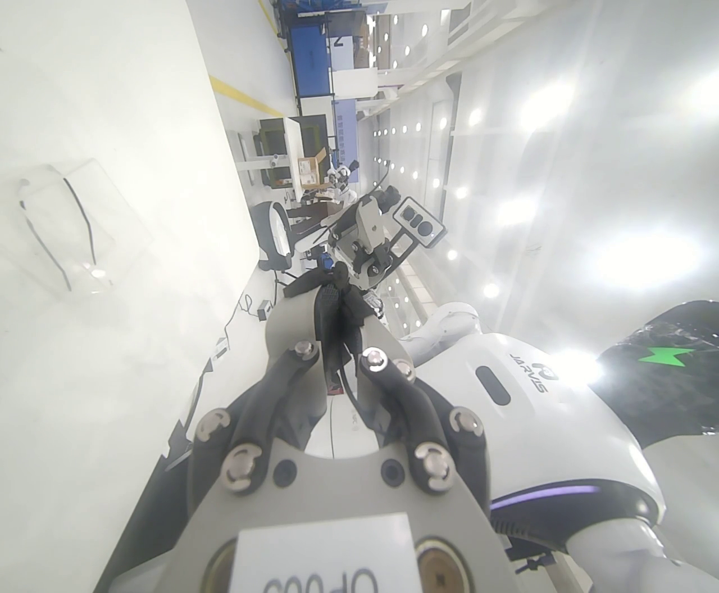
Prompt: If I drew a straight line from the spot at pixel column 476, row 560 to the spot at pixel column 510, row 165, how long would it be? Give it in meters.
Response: About 5.41 meters.

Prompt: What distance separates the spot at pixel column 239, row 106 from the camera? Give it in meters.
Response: About 2.58 meters.

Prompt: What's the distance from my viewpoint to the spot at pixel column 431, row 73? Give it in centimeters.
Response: About 542 centimeters.

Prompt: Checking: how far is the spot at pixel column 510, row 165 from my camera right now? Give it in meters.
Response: About 4.17 meters.

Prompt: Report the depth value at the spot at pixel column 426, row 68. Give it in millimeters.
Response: About 5281 millimeters.

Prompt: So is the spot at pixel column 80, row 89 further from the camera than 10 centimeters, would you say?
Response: Yes.

